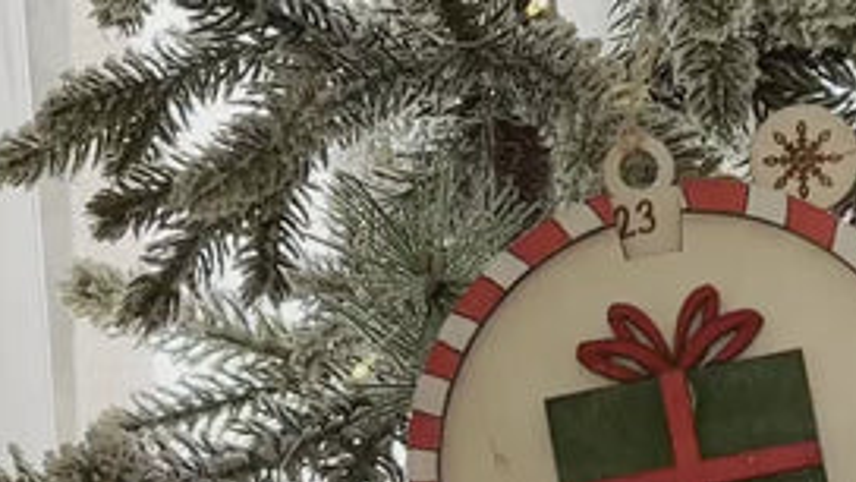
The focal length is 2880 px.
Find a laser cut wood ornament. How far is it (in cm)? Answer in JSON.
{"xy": [687, 455], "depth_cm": 46.4}
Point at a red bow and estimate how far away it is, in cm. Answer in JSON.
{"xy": [671, 357], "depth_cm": 46.2}
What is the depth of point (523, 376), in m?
0.464
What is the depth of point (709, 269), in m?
0.463
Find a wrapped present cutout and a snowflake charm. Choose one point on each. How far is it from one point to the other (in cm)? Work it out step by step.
Wrapped present cutout: at (690, 458), depth ≈ 46.4 cm
Snowflake charm: at (807, 155), depth ≈ 46.5 cm
Difference across the image ≈ 5.2 cm
Depth difference = 46.5 - 46.4 = 0.1 cm
Total distance = sqrt(difference across the image^2 + depth difference^2) = sqrt(5.2^2 + 0.1^2) = 5.2 cm
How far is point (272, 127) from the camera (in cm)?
51.4
